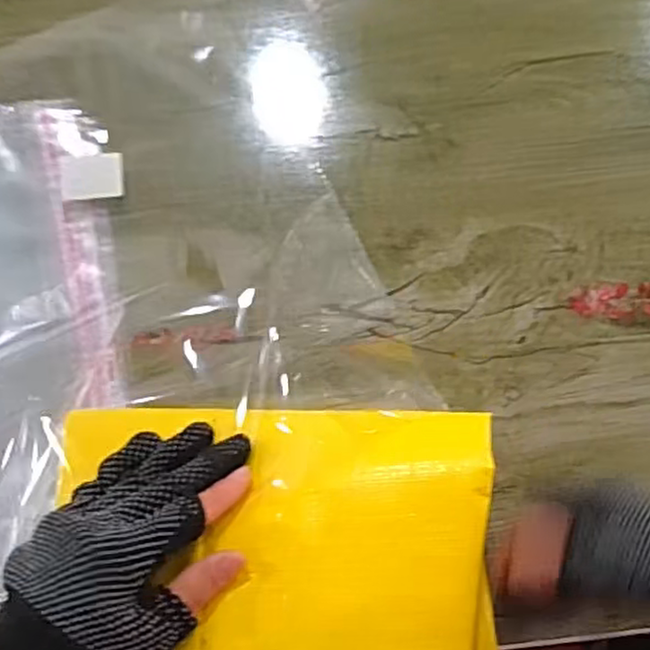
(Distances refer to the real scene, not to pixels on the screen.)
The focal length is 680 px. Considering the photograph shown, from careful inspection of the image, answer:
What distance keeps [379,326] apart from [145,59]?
0.235m

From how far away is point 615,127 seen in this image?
49.9cm

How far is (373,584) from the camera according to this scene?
12.65 inches

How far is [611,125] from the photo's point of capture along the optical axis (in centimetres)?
50.0

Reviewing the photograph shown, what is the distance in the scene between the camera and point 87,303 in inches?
18.26

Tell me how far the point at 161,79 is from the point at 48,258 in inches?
5.48

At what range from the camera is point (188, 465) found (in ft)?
1.144

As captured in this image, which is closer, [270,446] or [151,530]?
[151,530]

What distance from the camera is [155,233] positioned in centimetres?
47.9

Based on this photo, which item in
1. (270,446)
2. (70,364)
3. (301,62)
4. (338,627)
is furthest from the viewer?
(301,62)

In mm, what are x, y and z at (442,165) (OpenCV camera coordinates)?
(82, -98, 490)

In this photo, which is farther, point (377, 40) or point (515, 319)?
point (377, 40)

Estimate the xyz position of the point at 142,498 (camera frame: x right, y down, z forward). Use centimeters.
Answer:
(-8.9, 8.9, 33.1)

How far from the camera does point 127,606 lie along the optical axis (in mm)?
298

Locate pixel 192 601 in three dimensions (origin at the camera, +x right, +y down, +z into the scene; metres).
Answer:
(-0.062, 0.133, 0.306)

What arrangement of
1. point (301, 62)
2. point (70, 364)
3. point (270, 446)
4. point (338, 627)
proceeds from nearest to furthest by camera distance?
point (338, 627) < point (270, 446) < point (70, 364) < point (301, 62)

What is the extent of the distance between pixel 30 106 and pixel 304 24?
190 mm

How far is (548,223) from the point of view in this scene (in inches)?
18.78

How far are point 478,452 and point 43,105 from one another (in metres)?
0.368

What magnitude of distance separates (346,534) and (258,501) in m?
0.050

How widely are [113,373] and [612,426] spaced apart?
1.061 feet

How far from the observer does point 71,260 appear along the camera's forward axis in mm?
478

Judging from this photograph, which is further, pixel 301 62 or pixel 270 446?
pixel 301 62
